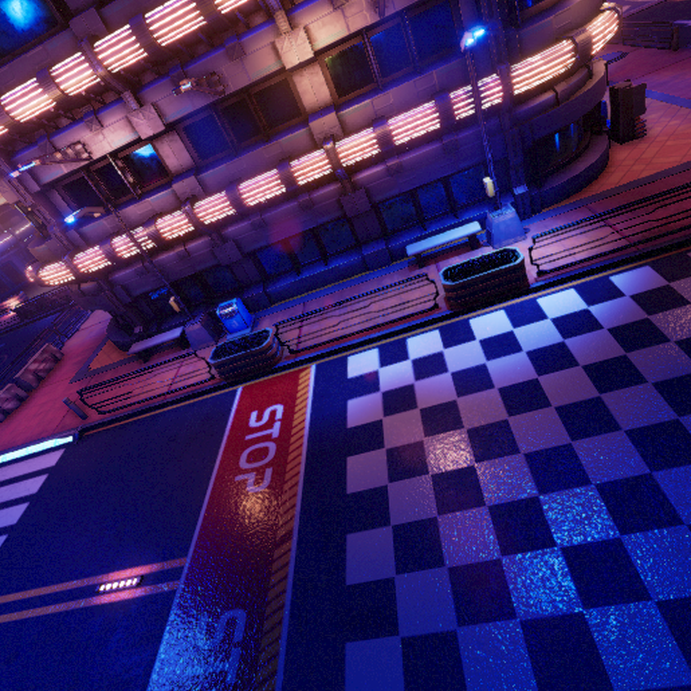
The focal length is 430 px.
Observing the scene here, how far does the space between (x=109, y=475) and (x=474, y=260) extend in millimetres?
12546

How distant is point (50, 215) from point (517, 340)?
51.4 feet

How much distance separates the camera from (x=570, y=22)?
1174 cm

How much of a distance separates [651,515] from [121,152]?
1686 centimetres

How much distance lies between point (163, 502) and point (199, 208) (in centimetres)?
890

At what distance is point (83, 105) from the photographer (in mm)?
12761

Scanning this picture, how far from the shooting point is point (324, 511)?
9.12 metres

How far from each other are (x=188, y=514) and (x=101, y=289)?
10.5m

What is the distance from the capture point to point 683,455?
722cm

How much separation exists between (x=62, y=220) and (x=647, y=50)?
30.1 meters

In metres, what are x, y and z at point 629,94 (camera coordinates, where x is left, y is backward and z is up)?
(-9.99, -14.82, 8.83)

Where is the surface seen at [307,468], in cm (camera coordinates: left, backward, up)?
(88, -1017, -289)

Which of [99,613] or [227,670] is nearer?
[227,670]

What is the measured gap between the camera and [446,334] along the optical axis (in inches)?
468

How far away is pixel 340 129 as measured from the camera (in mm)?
12969

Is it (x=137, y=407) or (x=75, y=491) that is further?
(x=137, y=407)

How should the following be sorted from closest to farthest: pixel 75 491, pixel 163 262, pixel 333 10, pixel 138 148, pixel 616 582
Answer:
pixel 616 582 < pixel 333 10 < pixel 75 491 < pixel 138 148 < pixel 163 262

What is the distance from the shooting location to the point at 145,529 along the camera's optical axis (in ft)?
35.2

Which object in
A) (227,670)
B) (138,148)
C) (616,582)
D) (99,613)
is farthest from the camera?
(138,148)

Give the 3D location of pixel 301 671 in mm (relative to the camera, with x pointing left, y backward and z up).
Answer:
(710, -7036, -5219)

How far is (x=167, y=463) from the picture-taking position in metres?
12.4

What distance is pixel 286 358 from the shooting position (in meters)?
13.7

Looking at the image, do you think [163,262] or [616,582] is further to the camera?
[163,262]
